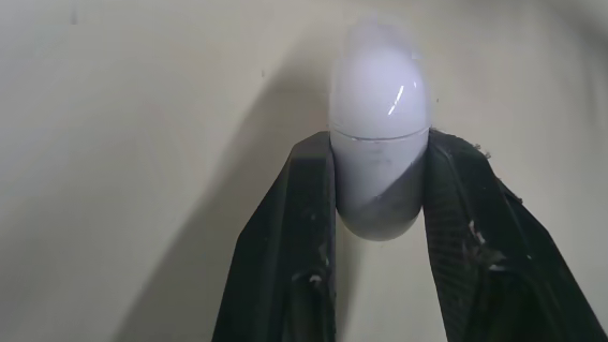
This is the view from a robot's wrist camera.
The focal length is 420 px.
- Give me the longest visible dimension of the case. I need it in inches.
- 2 in.
